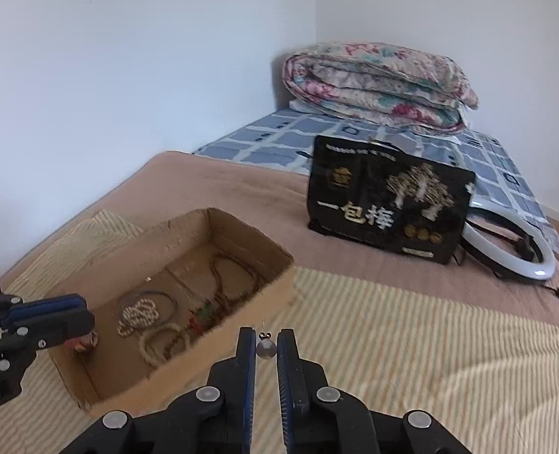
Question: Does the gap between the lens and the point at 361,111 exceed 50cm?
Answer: Yes

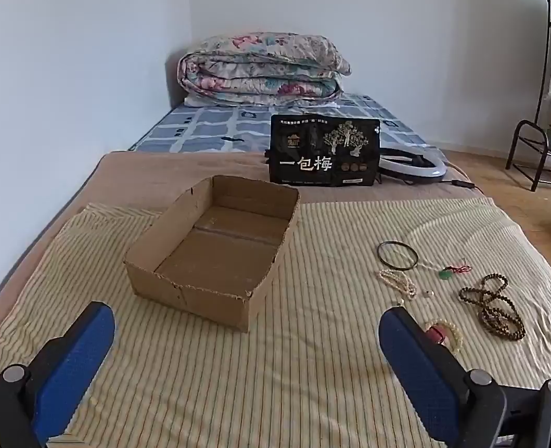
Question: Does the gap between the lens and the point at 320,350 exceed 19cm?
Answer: Yes

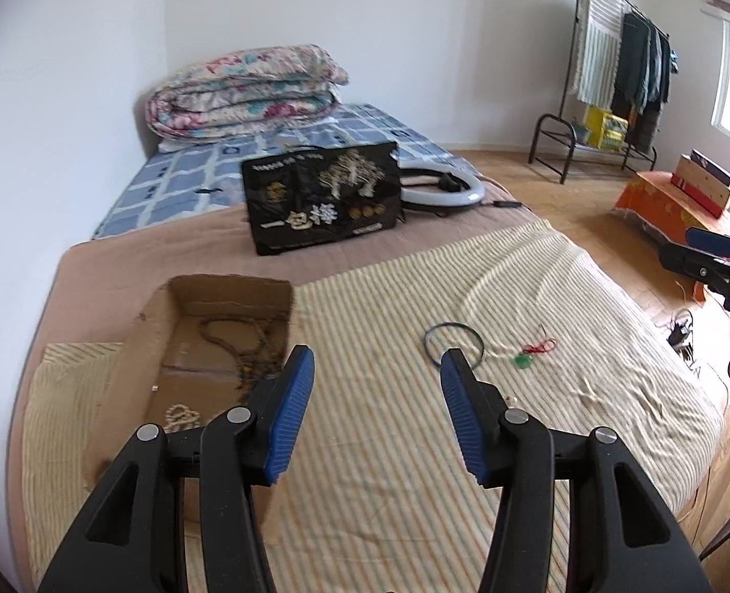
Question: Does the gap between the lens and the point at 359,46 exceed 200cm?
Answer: No

